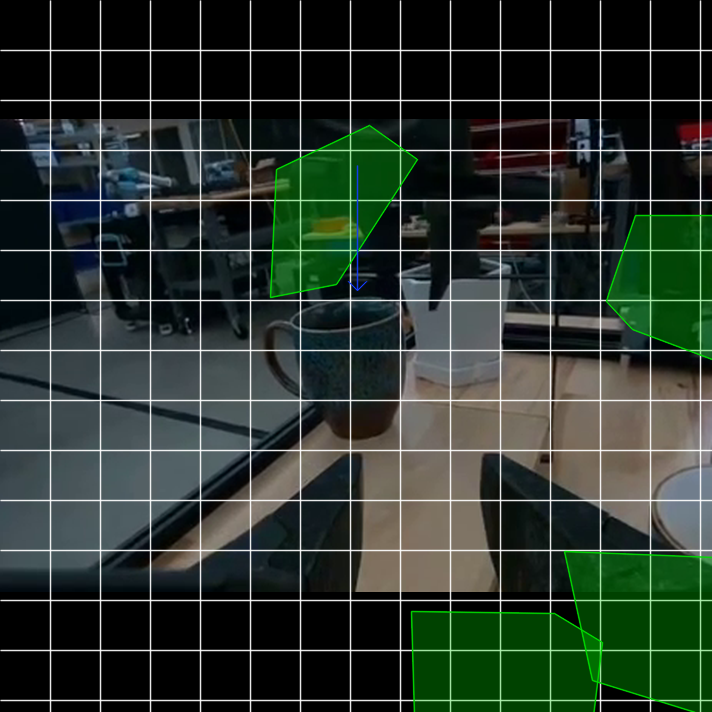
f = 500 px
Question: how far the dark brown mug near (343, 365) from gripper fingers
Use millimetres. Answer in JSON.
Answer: {"estimate_mm": 304}

